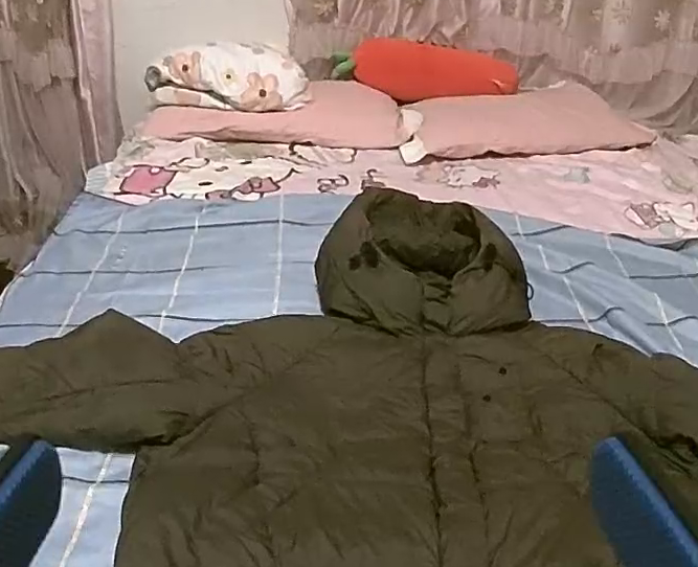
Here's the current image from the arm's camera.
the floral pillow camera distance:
155.6 centimetres.
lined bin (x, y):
No lined bin visible.
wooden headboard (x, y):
Not found.
